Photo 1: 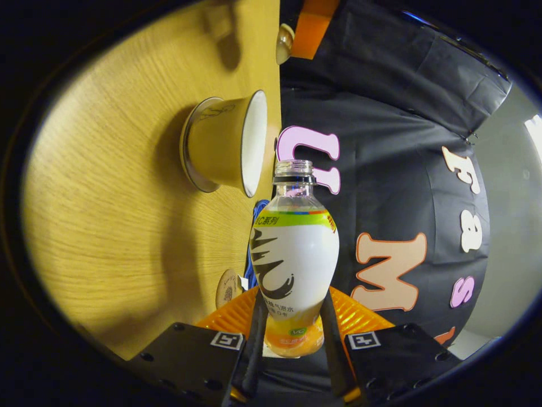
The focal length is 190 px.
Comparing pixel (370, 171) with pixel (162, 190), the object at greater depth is pixel (370, 171).
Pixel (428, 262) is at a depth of 39.2 cm.
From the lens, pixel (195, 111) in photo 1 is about 6.9 cm away.
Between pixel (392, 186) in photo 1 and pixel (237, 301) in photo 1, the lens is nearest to pixel (237, 301) in photo 1.
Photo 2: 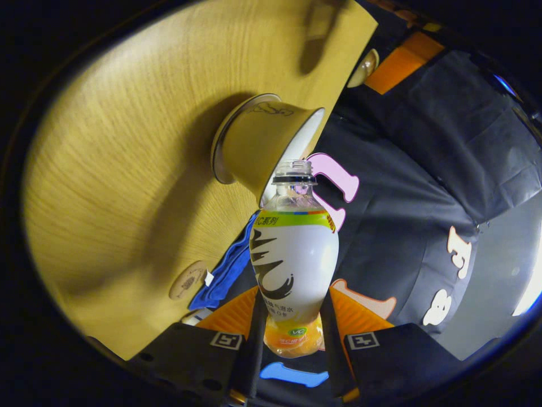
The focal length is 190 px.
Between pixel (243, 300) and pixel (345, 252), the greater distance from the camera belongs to pixel (345, 252).
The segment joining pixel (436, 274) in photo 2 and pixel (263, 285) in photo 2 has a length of 78.3 cm.
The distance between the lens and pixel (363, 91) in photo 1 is 63.3 cm.
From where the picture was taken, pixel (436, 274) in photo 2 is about 43.9 cm away.
